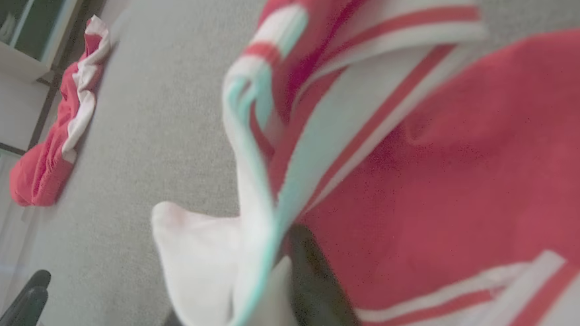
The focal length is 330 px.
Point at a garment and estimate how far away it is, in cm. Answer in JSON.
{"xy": [41, 169], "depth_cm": 42.3}
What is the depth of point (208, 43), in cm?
25.9
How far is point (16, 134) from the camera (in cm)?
190.3
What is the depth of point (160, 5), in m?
0.36
